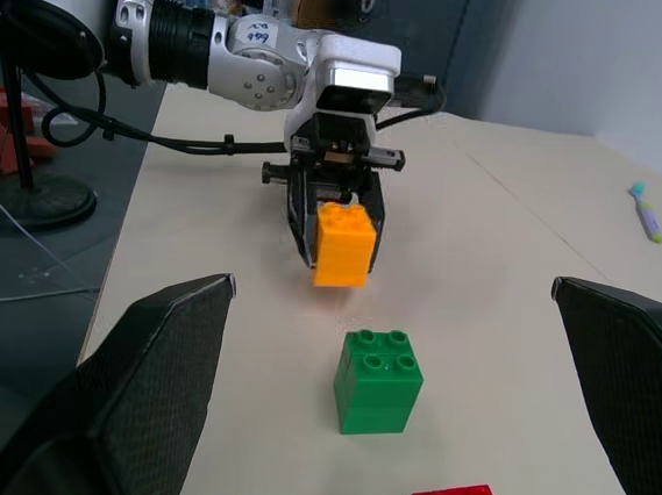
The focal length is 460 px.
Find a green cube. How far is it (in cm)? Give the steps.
Location: (378, 381)
Edge pixels: (378, 332), (378, 431)
Size in the image = 431 - 332 = 99 px
Actual size ~ 4.5 cm
Depth = focal length * actual size / size in the image = 460 * 4.5 / 99 = 20.9 cm
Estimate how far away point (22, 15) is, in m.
0.261
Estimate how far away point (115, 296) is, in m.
0.249
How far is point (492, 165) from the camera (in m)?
0.601
